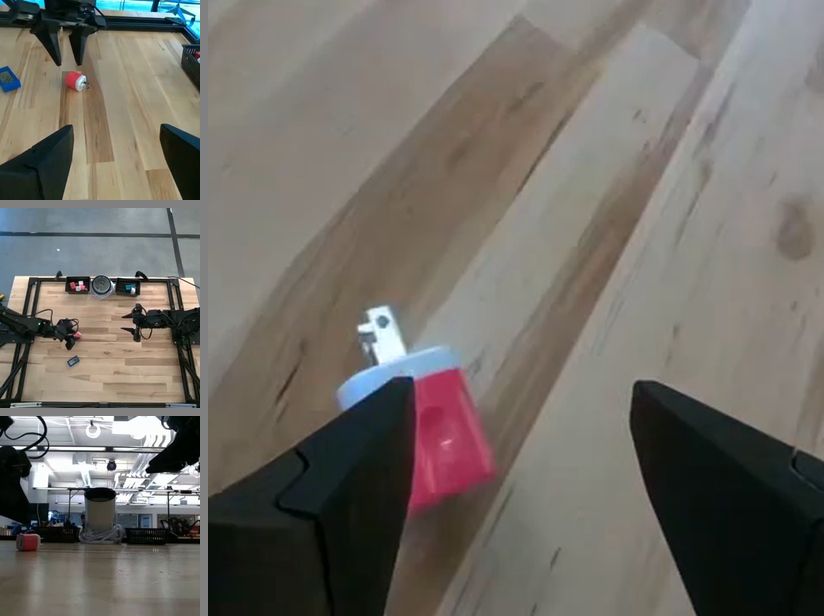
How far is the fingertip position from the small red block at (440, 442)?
0.035 meters
